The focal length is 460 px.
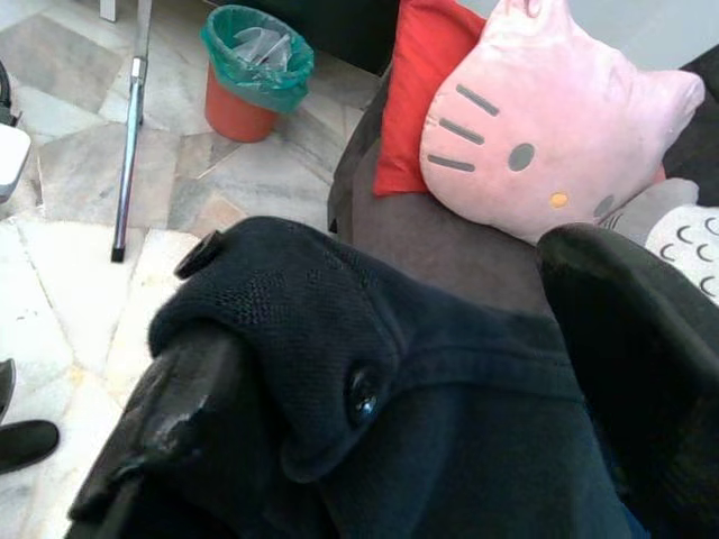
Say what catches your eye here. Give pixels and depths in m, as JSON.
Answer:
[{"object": "black buttoned garment", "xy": [371, 338], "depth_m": 0.078}]

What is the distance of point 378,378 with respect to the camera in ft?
0.253

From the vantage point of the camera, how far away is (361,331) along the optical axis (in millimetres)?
76

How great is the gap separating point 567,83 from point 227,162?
0.867 meters

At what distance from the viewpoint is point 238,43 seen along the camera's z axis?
46.02 inches

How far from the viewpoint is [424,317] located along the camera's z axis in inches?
4.04

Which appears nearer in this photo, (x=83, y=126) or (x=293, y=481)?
(x=293, y=481)

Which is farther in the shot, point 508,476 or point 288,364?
point 508,476

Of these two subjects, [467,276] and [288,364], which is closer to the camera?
[288,364]

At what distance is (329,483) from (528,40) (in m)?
0.726

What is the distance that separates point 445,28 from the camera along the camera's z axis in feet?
2.534

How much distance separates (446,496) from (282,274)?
0.067m

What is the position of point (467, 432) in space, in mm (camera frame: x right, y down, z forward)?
(25, 39, 106)

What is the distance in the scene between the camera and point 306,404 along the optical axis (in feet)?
0.213

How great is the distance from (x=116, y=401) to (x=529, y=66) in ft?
2.874

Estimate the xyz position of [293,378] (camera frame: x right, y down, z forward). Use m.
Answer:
(-0.009, 0.016, 0.064)

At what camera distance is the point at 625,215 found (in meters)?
0.738

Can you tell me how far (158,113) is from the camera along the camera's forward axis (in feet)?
3.961
